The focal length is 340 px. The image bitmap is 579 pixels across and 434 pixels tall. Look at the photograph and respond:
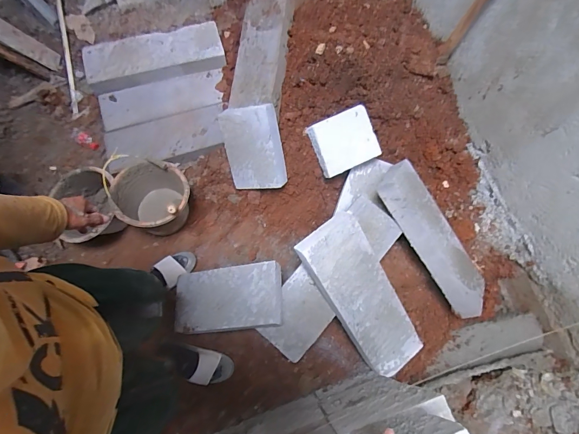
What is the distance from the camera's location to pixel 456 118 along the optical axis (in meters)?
1.435

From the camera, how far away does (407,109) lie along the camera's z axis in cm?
136.1

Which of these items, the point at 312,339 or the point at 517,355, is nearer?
the point at 312,339

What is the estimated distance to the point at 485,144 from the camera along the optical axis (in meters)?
1.376

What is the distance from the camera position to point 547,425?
1.183 m

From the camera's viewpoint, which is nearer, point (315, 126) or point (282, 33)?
point (315, 126)

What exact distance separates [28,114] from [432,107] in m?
1.747

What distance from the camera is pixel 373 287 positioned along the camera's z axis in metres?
1.107

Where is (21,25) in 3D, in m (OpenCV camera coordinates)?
(-1.291, -0.926, 1.664)

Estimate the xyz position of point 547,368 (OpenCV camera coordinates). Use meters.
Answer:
(0.936, 0.550, 1.250)

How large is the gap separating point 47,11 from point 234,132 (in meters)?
1.269

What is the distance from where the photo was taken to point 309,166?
4.298ft

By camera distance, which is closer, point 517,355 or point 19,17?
point 517,355

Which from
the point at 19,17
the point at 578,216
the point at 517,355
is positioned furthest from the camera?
the point at 19,17

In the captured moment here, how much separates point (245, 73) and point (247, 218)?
1.896 feet

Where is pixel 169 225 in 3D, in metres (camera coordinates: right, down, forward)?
(-0.424, 0.030, 1.219)

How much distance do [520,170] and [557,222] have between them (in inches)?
8.46

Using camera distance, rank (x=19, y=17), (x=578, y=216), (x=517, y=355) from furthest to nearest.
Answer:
(x=19, y=17), (x=517, y=355), (x=578, y=216)

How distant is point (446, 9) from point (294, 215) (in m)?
1.056

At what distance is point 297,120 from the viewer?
1287 millimetres

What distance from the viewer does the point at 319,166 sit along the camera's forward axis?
1.298m

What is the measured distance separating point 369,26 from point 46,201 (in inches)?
49.23

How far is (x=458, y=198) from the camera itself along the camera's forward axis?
4.671 feet
